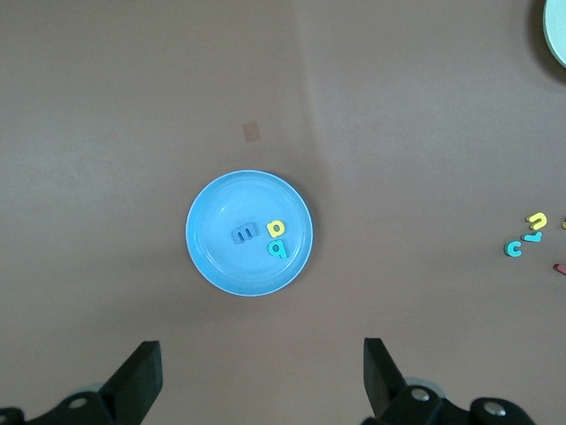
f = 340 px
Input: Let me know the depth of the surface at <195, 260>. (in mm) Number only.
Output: 539
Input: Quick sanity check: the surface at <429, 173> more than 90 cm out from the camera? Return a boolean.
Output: false
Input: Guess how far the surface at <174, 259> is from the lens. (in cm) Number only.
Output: 56.6
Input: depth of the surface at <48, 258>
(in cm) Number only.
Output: 57.2
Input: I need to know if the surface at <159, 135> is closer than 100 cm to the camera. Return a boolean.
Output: true
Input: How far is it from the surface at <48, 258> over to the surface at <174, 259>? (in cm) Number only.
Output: 21.6
